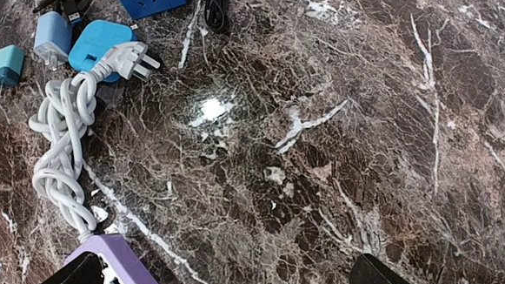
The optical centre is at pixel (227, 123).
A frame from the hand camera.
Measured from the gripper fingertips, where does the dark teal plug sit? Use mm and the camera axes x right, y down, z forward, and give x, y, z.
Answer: (-251, -114, 177)
